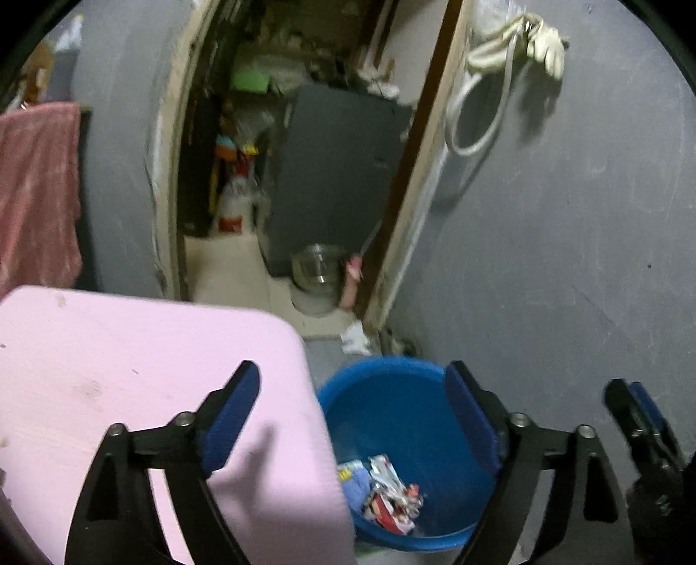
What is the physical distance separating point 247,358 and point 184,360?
0.056 m

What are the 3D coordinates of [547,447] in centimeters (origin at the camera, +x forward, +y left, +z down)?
(5.2, -5.8, 4.5)

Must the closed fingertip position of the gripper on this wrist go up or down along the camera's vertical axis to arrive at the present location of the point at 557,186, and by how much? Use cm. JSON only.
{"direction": "up", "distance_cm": 27.9}

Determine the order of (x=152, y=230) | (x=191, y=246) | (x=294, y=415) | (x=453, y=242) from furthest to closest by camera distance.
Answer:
1. (x=191, y=246)
2. (x=453, y=242)
3. (x=152, y=230)
4. (x=294, y=415)

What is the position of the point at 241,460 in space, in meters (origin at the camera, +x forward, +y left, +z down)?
(0.136, 0.069, 0.108)

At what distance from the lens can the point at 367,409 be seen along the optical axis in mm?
374

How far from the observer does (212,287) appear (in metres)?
1.033

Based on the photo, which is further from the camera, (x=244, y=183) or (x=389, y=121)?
(x=244, y=183)

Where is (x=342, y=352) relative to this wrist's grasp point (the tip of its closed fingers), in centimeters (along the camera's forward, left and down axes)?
(80.8, 2.6, 18.0)

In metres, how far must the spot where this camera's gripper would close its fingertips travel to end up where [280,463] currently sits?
0.089

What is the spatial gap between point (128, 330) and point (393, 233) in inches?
30.79

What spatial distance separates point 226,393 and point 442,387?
1.108ft

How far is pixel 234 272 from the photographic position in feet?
3.815

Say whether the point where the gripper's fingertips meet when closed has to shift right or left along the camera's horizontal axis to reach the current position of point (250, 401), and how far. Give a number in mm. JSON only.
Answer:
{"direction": "left", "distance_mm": 40}

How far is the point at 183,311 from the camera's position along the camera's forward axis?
231mm

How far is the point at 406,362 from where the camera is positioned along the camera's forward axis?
0.369m

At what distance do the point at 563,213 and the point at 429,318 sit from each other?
56.7cm

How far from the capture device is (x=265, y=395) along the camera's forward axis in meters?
0.186

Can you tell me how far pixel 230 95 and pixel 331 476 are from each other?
1.802m

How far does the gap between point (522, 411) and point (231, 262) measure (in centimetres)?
131.0

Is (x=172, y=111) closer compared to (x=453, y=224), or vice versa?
(x=172, y=111)

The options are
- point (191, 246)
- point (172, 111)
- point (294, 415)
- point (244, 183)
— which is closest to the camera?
point (294, 415)

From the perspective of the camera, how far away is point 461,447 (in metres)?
0.323

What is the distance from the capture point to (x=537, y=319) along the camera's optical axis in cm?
51.2

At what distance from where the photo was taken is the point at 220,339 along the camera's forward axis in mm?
219

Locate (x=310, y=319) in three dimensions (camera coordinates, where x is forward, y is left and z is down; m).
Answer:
(1.030, 0.150, 0.105)
